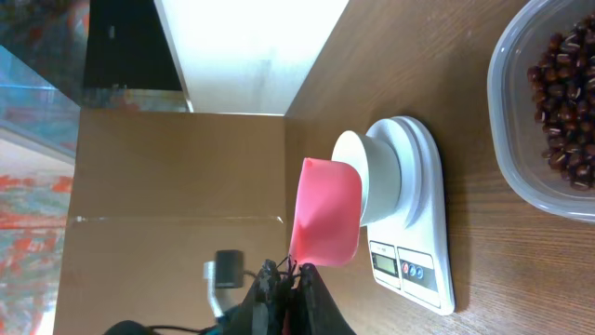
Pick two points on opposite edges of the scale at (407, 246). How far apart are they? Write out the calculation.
True size ≈ 21.5 cm
Edges: (395, 117), (413, 301)
Apparent size = √((413 - 395)² + (301 - 117)²) = 185 px
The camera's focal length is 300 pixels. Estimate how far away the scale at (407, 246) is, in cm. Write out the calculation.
Depth = focal length × true size / apparent size = 300 × 21.5 / 185 = 34.9 cm
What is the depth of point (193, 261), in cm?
107.4
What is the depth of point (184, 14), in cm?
64.1
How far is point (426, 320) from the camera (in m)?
0.350
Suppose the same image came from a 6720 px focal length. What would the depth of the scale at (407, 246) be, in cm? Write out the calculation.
Depth = focal length × true size / apparent size = 6720 × 21.5 / 185 = 781.0 cm
